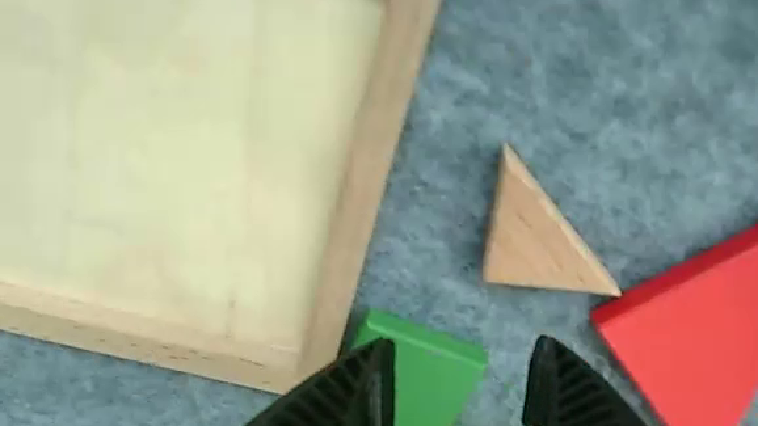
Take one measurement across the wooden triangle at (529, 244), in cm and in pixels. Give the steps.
Physical size ≈ 2.4 cm
Edge pixels: (484, 279), (564, 218)
Size in the image = √((564 - 484)² + (279 - 218)²) = 101 px
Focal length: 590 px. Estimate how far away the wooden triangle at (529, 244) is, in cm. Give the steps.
Depth = focal length × physical size / size in the image = 590 × 2.4 / 101 = 14.0 cm
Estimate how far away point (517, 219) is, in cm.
13.7
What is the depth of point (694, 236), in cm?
14.6
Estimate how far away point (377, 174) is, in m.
0.132
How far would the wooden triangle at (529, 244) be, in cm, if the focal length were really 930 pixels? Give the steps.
Depth = focal length × physical size / size in the image = 930 × 2.4 / 101 = 22.1 cm
